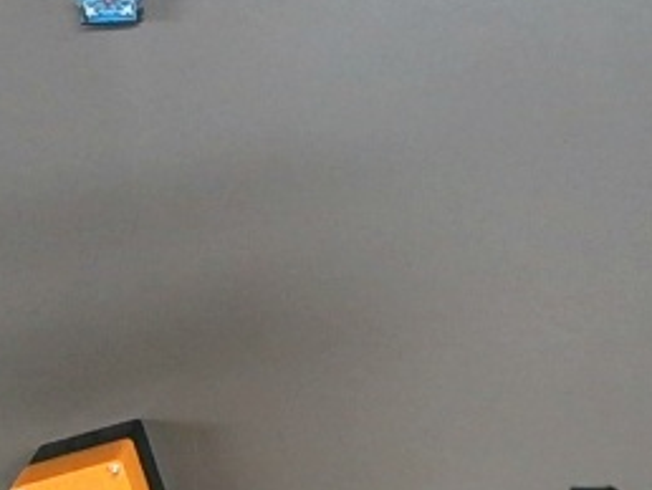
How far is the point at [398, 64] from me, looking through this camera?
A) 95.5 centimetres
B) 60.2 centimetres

B) 60.2 centimetres

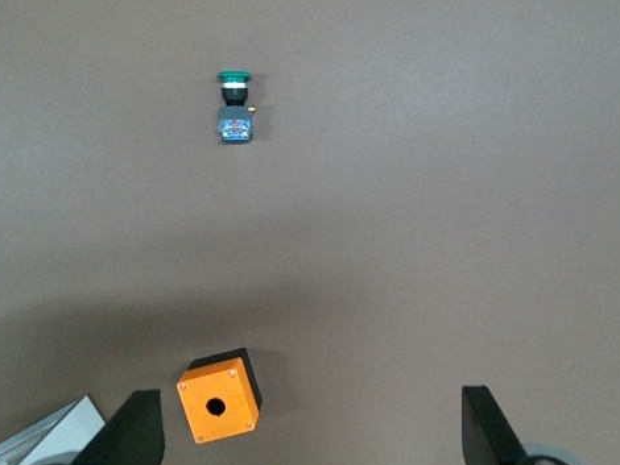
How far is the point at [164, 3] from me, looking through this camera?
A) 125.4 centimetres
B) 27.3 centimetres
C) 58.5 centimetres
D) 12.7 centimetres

C) 58.5 centimetres

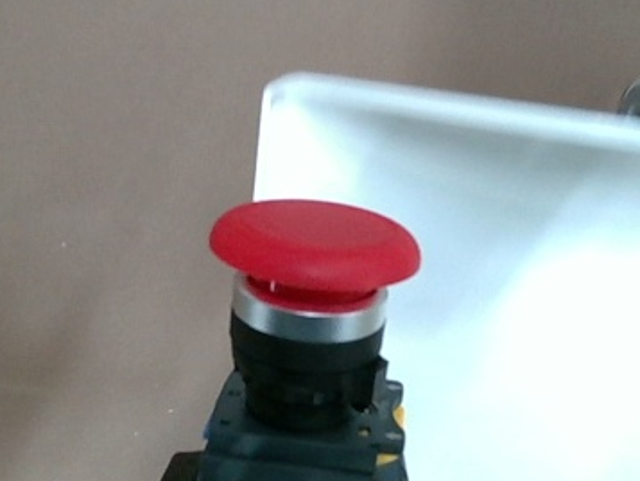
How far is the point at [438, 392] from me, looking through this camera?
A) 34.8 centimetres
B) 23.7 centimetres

B) 23.7 centimetres

